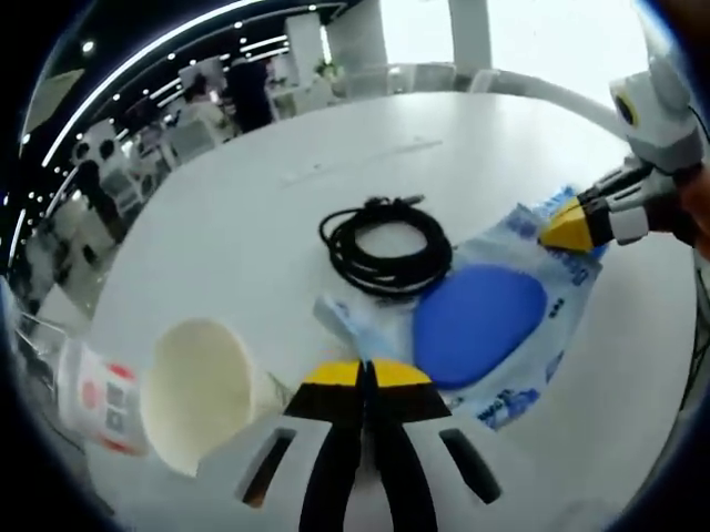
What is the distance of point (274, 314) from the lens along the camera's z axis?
17.9cm

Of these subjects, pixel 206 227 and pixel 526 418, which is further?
pixel 206 227

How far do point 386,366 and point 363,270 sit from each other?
90 millimetres

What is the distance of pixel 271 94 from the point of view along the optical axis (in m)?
2.07

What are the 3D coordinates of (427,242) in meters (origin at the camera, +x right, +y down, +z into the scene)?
(0.055, -0.016, 0.202)

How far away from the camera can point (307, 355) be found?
0.15 metres

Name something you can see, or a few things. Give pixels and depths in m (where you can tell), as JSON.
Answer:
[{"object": "big white round table", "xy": [266, 188], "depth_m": 0.334}, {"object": "white paper cup", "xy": [205, 388]}, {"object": "coiled black cable", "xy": [386, 246]}]

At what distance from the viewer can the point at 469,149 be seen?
0.35 meters

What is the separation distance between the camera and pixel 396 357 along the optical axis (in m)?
0.13

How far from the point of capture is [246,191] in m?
0.34

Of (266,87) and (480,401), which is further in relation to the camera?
(266,87)

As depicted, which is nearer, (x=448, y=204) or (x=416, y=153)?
(x=448, y=204)

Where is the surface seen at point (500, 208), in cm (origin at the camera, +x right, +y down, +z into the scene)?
(15.5, -5.8, 23.2)

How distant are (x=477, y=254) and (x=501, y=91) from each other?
2.73m

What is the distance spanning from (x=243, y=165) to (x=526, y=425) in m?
0.60

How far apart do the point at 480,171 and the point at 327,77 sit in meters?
3.10

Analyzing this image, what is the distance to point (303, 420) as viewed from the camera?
59mm

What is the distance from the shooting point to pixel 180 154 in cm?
168.7
